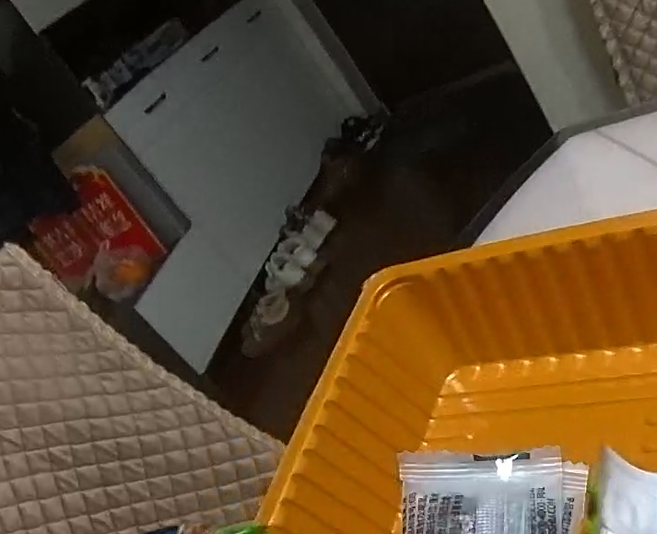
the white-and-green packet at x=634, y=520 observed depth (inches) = 9.3
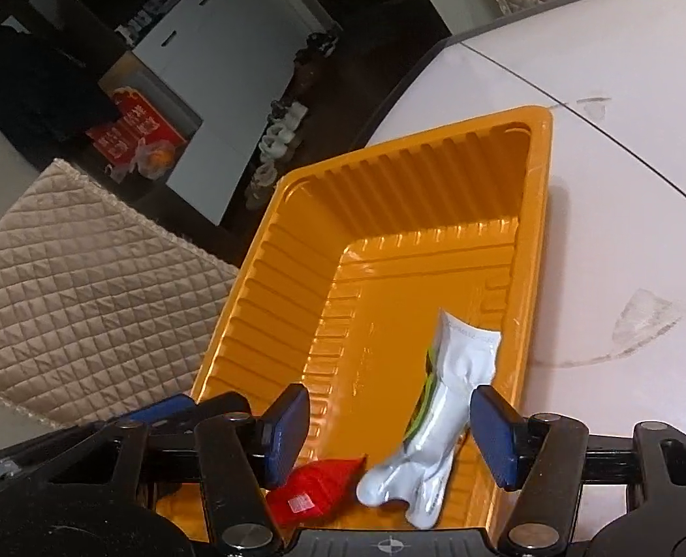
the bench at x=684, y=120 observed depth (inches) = 9.9
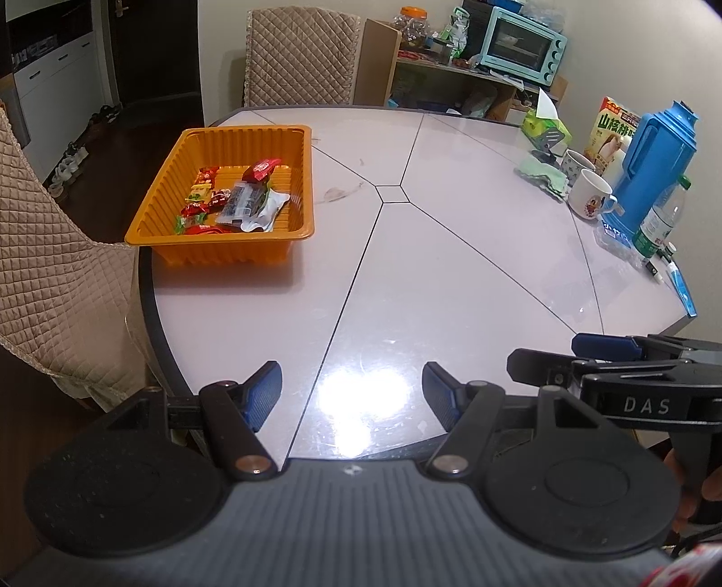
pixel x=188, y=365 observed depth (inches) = 11.9
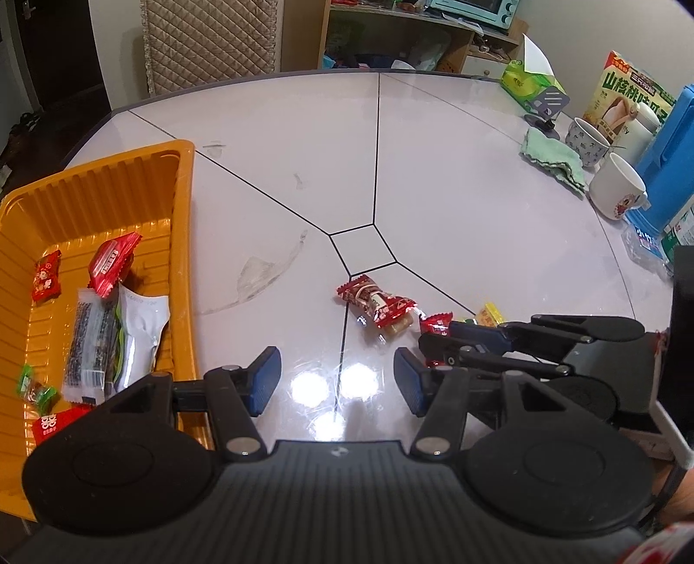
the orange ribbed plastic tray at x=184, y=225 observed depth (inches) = 7.3
